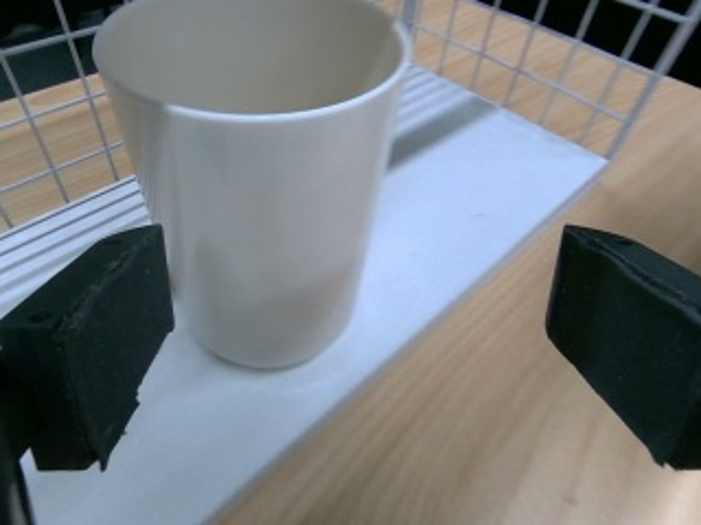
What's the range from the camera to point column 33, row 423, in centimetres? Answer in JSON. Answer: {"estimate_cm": 6.5}
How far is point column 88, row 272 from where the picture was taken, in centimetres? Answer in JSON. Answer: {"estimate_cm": 7.8}
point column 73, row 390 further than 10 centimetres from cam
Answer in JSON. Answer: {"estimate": false}
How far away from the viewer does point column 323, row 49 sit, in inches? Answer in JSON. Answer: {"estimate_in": 5.5}
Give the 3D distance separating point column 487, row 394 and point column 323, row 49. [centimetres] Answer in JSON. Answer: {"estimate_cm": 13.9}
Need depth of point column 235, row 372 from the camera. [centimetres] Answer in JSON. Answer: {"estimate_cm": 16.8}
